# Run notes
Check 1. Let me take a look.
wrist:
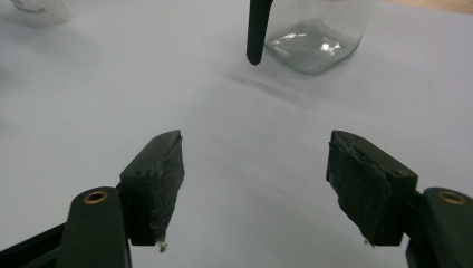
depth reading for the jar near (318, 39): 24 cm.
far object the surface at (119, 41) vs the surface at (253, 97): The surface at (119, 41).
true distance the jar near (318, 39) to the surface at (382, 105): 9 cm.
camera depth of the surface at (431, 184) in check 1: 15 cm.
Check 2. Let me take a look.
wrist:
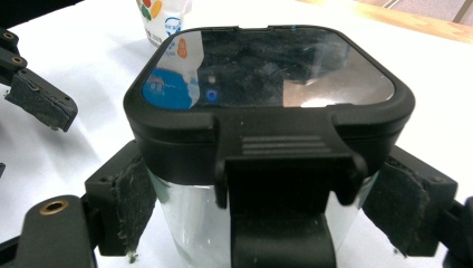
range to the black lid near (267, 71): 7 cm.
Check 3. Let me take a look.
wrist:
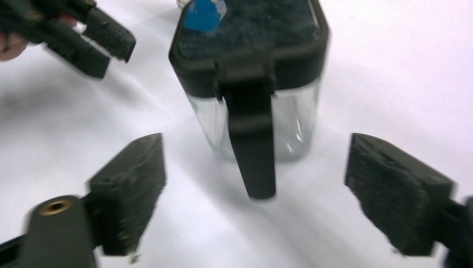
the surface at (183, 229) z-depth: 15 cm.
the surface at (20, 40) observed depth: 21 cm.
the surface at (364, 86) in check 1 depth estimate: 20 cm.
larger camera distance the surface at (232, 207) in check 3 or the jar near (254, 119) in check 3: The surface at (232, 207) in check 3.
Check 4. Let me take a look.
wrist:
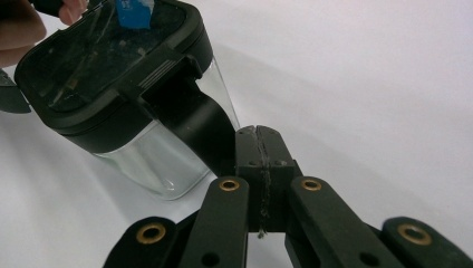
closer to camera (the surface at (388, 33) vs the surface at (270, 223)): The surface at (270, 223).
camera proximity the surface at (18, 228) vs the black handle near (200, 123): The black handle near (200, 123).
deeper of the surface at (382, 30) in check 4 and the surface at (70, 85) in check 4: The surface at (382, 30) in check 4.
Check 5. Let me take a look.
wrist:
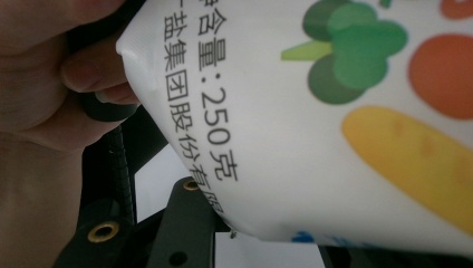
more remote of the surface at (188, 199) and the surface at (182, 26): The surface at (188, 199).
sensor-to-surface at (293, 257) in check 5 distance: 17 cm.
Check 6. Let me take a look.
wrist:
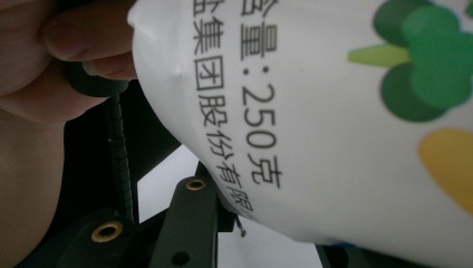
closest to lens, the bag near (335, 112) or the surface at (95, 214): The bag near (335, 112).
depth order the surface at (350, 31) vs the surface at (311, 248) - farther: The surface at (311, 248).
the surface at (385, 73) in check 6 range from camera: 4 cm.
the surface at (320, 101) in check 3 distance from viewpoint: 19 cm.
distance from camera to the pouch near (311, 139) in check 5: 5 cm.
